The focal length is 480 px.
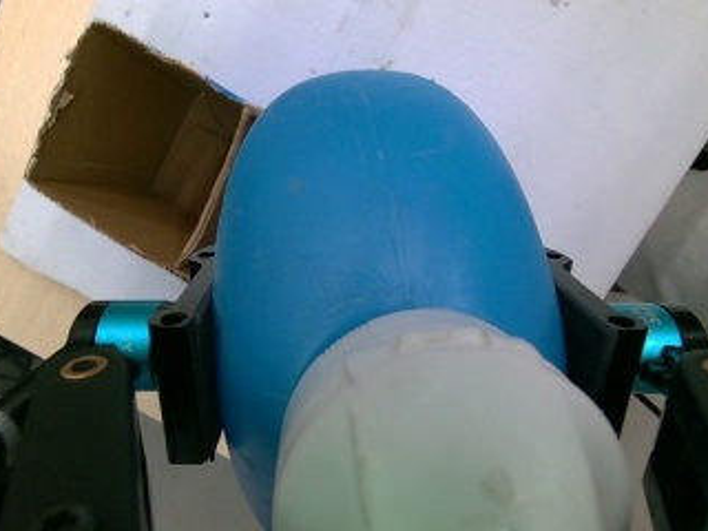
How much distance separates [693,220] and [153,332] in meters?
0.596

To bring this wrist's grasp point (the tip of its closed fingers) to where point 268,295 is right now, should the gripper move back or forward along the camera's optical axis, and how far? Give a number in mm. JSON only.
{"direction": "back", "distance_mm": 35}

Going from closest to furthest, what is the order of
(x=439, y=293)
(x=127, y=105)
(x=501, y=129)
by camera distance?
1. (x=439, y=293)
2. (x=127, y=105)
3. (x=501, y=129)

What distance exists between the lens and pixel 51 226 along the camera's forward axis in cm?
43.1

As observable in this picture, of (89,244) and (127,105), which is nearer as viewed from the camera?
(127,105)

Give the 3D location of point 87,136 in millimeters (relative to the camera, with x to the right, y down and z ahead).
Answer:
(-168, -82, 294)

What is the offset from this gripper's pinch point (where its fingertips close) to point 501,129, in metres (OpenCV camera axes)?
(0.117, -0.120, 0.288)

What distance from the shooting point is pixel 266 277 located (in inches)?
3.12

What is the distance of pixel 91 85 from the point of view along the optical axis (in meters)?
0.273

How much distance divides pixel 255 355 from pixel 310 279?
0.016m

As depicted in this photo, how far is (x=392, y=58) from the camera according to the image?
395 mm

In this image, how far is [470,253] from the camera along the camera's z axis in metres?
0.080

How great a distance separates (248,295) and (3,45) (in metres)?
0.482

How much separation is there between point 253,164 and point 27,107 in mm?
444

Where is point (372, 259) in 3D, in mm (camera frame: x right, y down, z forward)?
(3, -1, 76)

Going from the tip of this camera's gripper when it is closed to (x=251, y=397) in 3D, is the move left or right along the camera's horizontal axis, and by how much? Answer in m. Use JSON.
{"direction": "left", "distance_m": 0.021}

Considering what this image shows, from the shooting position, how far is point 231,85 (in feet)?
1.319

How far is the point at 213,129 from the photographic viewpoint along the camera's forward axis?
1.353 ft

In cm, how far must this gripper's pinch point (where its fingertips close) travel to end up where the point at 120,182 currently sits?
32.0

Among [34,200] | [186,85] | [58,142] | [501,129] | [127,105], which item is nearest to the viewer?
[58,142]

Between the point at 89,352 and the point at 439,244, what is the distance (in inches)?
2.29

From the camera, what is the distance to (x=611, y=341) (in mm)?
80

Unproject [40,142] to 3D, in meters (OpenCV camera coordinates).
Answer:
(-0.172, -0.067, 0.254)

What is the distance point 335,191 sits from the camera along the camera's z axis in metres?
0.081

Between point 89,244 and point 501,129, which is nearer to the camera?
point 501,129

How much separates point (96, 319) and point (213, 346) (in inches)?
0.86
